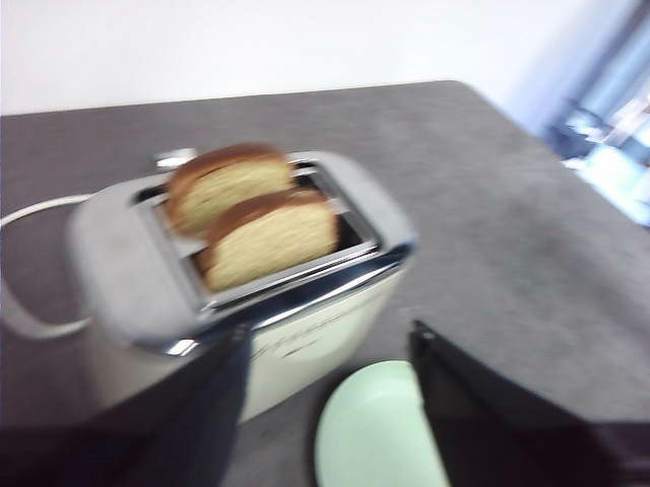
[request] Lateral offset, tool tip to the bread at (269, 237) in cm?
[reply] left: 4cm
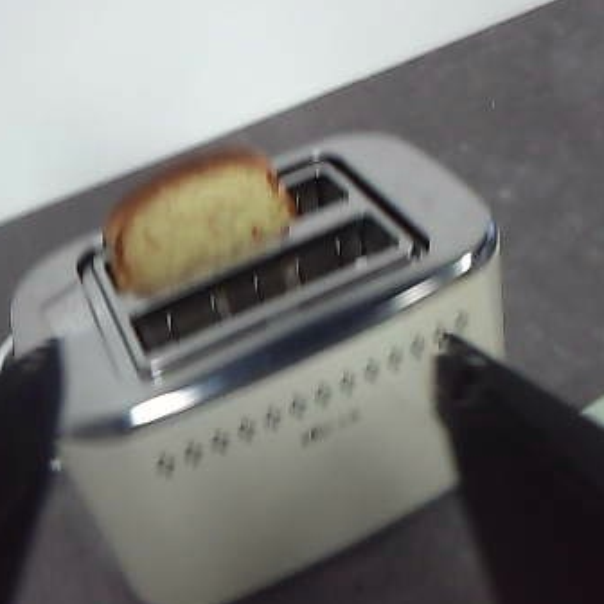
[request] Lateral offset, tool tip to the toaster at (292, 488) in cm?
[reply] right: 2cm
